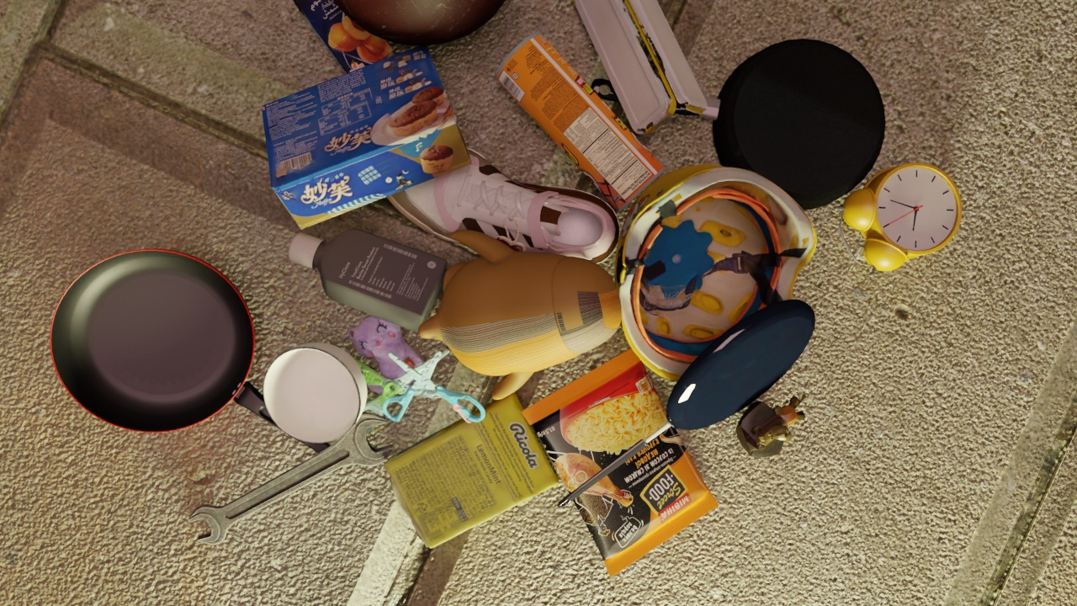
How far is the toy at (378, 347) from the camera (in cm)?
91.9
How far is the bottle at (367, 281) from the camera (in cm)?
89.7
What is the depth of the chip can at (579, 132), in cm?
90.1
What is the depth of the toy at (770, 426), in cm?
92.0
